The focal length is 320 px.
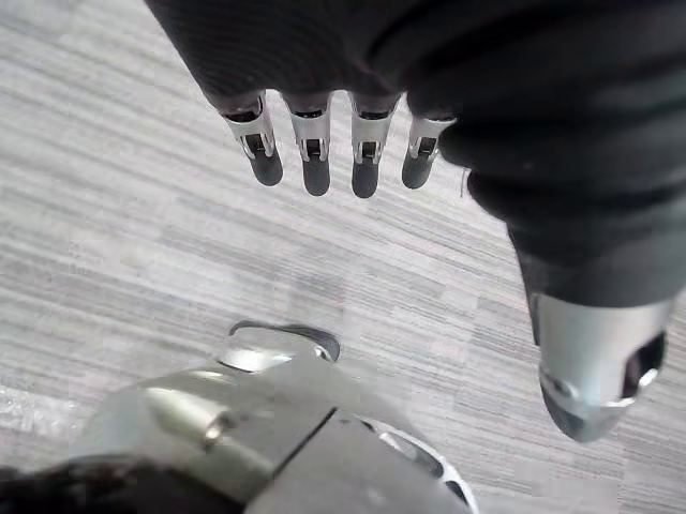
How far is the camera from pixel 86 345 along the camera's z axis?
1.504 ft

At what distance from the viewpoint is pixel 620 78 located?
4.6cm

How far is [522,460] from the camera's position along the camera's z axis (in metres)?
0.672

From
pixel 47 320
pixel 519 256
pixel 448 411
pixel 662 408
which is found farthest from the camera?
pixel 662 408

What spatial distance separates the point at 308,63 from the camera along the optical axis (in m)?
0.077

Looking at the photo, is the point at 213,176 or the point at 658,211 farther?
the point at 213,176

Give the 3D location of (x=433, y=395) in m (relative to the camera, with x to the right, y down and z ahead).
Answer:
(0.155, 0.248, 0.621)

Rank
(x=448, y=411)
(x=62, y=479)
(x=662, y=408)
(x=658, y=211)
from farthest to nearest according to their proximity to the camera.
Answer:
(x=662, y=408), (x=448, y=411), (x=62, y=479), (x=658, y=211)

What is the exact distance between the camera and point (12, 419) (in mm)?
432

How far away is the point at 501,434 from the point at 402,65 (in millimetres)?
767

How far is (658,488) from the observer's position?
0.768 meters

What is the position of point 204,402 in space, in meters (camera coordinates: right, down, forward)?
(-0.073, 0.067, 0.161)

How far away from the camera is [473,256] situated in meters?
0.644

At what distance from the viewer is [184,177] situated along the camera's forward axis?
1.653ft

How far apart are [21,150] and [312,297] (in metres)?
0.466

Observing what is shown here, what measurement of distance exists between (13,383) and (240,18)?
1.999 feet

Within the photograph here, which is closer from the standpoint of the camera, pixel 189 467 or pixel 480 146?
pixel 480 146

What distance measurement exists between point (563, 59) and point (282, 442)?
15.7 centimetres

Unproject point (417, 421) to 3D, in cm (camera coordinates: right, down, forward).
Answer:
(12.1, 28.9, 60.4)

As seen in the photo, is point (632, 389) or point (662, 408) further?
point (662, 408)

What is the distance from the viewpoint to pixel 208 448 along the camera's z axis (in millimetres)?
130

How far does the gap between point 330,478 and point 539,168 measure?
0.132 metres

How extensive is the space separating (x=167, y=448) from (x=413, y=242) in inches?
20.73
